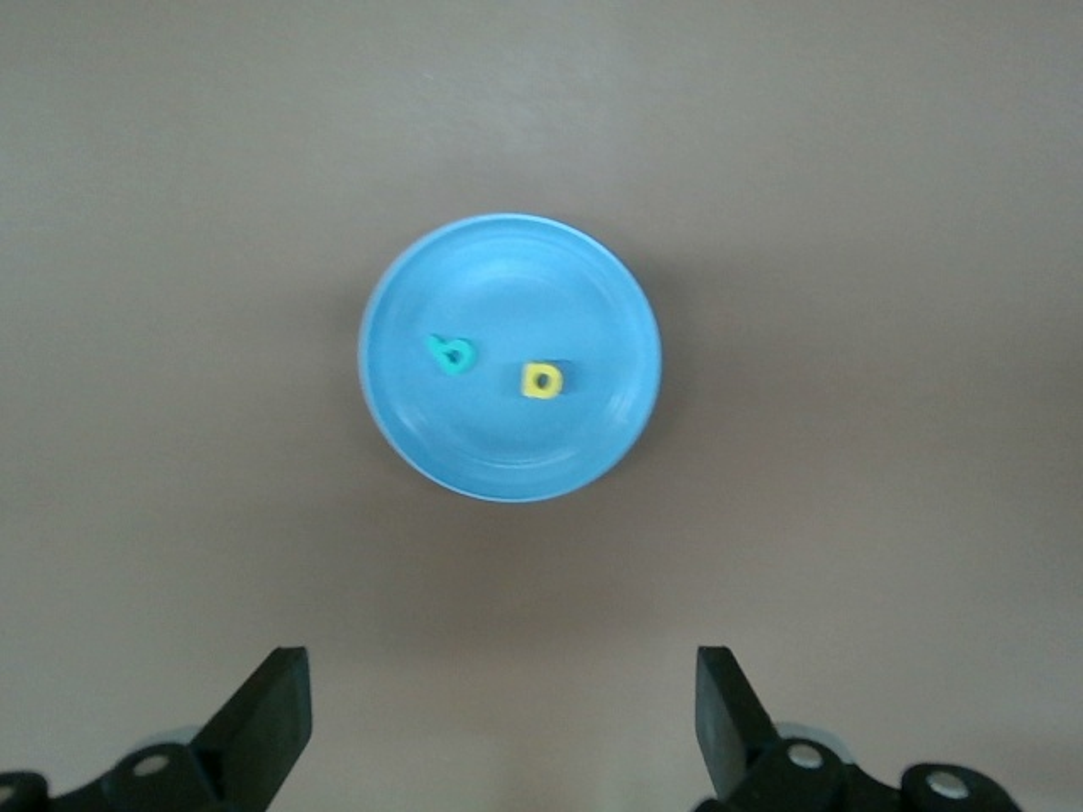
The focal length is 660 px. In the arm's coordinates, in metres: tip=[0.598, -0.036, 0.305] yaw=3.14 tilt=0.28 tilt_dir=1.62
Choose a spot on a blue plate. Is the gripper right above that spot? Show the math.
Blue plate: pixel (510, 351)
Where the gripper would land: (523, 345)
Offset right in the image ≈ -0.009 m
Offset up in the image ≈ -0.004 m
Image right, in the arm's axes = (cos(yaw), sin(yaw)) = (cos(3.14), sin(3.14)) = (-1.000, 0.002)
Image up, in the arm's axes = (-sin(yaw), cos(yaw)) = (-0.002, -1.000)
Move = offset right * image right + offset up * image up = -0.009 * (-1.000, 0.002) + (-0.004) * (-0.002, -1.000) = (0.009, 0.004) m
Goal = tip + move = (0.598, -0.036) + (0.009, 0.004) = (0.607, -0.032) m
Length of the move = sqrt(0.009^2 + 0.004^2) = 0.010 m
Lined up (within 0.02 m)? 0.010 < 0.02, so yes
